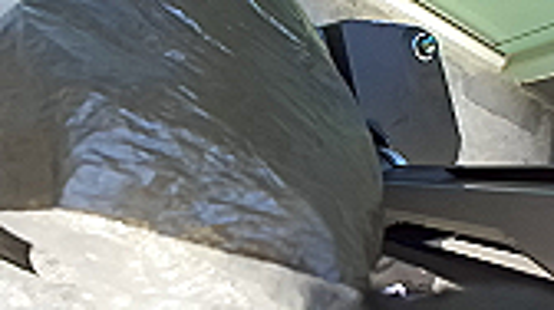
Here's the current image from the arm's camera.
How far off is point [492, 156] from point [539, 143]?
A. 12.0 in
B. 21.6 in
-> A. 12.0 in
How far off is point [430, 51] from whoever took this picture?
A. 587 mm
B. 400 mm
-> A. 587 mm
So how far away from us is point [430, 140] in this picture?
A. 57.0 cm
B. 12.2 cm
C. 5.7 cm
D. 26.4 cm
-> A. 57.0 cm
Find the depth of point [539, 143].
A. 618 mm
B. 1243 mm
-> B. 1243 mm
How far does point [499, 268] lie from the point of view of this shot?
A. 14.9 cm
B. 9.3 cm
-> A. 14.9 cm
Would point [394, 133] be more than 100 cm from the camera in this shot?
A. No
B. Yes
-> A. No
